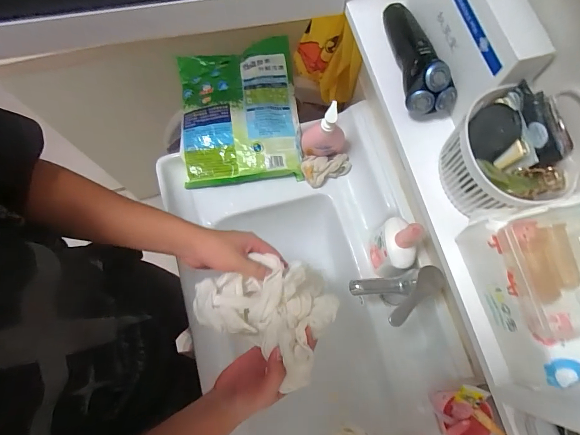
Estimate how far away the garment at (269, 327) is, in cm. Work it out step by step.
Edges: (196, 284), (309, 380)
Actual size ≈ 20.8 cm
Apparent size = √((309 − 196)² + (380 − 284)²) = 148 px
Focal length ≈ 350 px
Distance = focal length × actual size ÷ apparent size = 350 × 20.8 ÷ 148 = 49.2 cm
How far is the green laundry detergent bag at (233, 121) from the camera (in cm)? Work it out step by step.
Edges: (254, 43), (253, 180)
Actual size ≈ 30.5 cm
Apparent size = √((254 − 253)² + (180 − 43)²) = 137 px
Distance = focal length × actual size ÷ apparent size = 350 × 30.5 ÷ 137 = 77.9 cm
